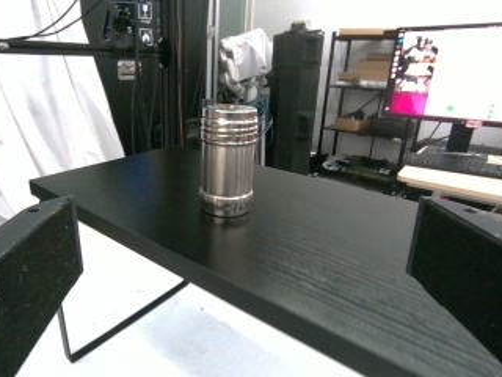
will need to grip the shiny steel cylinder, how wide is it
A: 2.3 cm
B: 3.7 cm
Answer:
B
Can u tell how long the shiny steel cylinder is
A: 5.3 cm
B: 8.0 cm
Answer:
B
